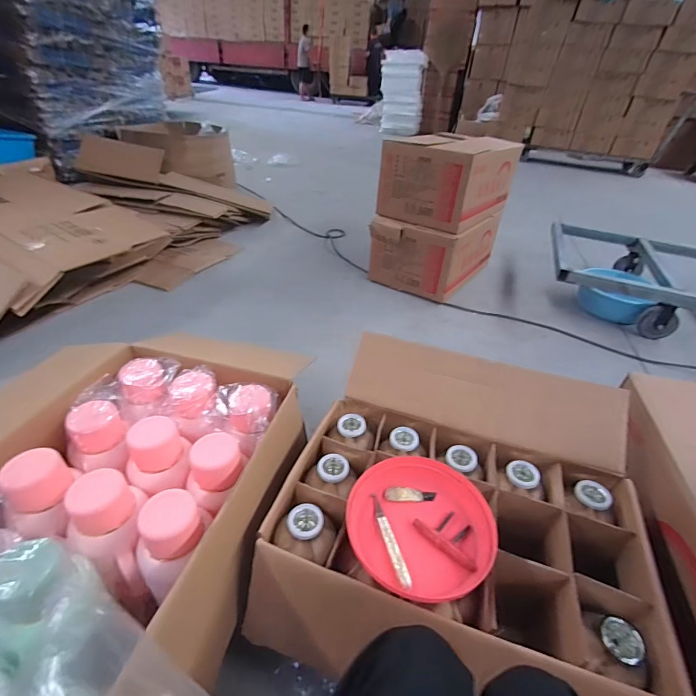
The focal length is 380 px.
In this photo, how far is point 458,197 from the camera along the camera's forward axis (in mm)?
1485

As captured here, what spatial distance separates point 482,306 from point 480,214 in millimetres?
402

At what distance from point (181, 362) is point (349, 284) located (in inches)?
45.85

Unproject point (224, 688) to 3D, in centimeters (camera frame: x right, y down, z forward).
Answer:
(-20.6, 56.7, 63.5)

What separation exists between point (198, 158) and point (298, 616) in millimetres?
2625

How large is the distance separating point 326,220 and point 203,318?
3.862 feet

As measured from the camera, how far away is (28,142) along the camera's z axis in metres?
1.951

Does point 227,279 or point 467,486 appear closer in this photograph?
point 467,486

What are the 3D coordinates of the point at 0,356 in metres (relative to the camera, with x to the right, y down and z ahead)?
(-1.098, 0.027, 1.205)

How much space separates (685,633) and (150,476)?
0.941m

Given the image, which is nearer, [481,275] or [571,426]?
[571,426]

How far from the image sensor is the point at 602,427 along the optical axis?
0.787m

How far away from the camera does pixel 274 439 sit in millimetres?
728

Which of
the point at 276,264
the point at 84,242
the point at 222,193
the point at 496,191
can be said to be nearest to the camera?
the point at 84,242

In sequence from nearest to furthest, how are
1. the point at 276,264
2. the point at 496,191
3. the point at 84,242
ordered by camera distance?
the point at 84,242, the point at 496,191, the point at 276,264

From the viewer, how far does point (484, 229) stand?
5.817 feet

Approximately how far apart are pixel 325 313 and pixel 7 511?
1.310 metres

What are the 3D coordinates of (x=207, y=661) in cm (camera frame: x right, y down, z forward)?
(-20.7, 46.1, 56.1)

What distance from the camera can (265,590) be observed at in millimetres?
599

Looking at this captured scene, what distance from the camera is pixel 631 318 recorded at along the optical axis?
1594 mm

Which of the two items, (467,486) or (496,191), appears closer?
(467,486)

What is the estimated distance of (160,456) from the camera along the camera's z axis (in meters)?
0.721

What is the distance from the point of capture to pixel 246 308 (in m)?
1.747
